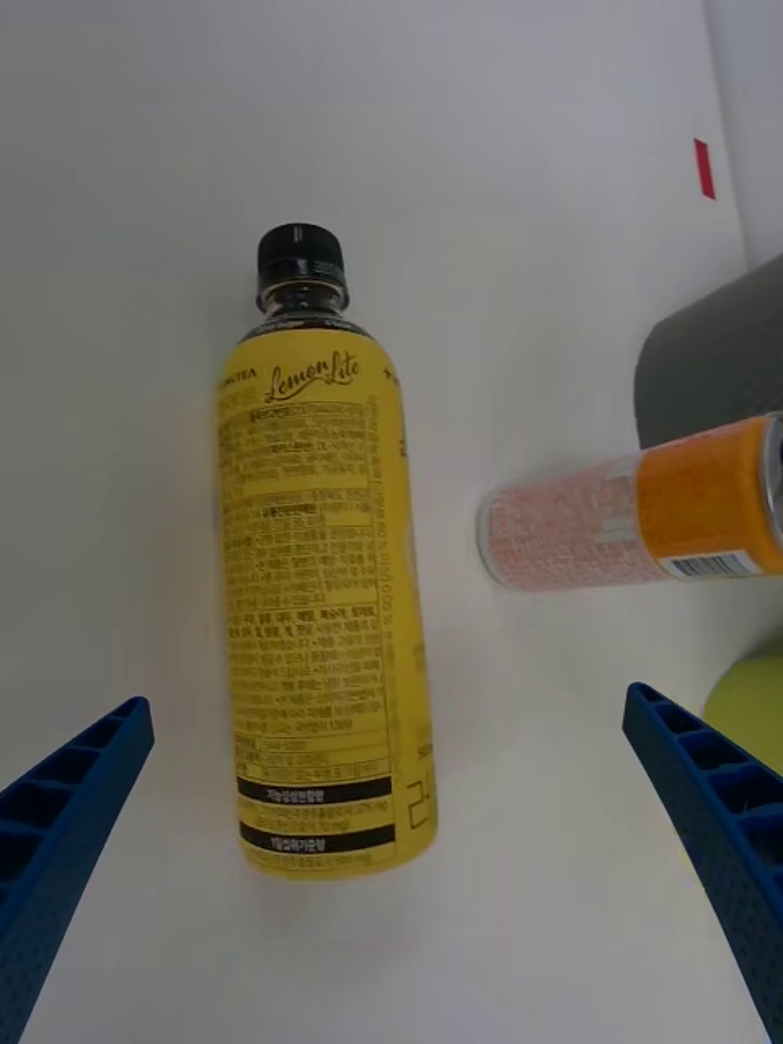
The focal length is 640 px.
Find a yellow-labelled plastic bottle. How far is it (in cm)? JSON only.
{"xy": [327, 664], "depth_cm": 18.3}
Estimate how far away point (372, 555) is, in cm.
19.2
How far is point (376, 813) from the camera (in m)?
0.181
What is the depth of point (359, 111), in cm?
29.9
